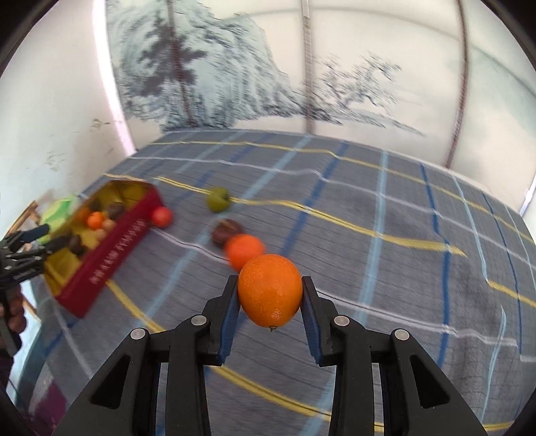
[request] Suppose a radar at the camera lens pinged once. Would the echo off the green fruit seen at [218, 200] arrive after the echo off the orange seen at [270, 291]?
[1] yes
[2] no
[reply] 1
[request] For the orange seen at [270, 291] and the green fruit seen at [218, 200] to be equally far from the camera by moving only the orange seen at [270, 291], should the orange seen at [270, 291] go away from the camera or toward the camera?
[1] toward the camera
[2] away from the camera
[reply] 2
